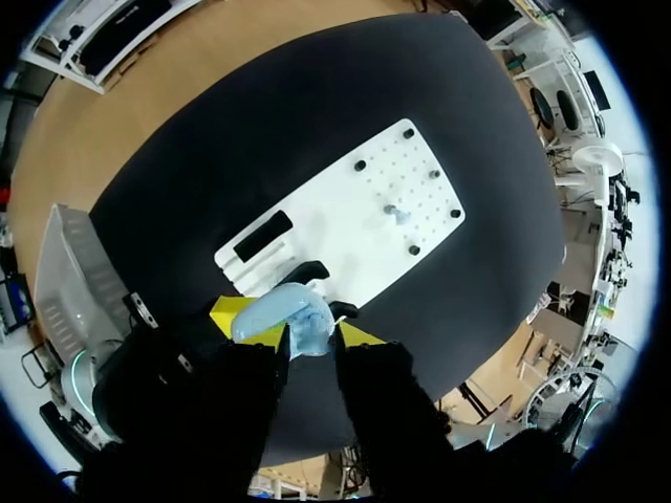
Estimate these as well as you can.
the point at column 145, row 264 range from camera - 9.3 inches
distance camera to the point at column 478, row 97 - 9.6 inches
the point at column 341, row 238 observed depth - 9.8 inches
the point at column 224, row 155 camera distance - 9.0 inches
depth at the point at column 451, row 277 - 11.0 inches
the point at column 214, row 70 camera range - 8.2 inches
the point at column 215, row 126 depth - 8.8 inches
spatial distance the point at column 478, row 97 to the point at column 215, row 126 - 16.3 inches
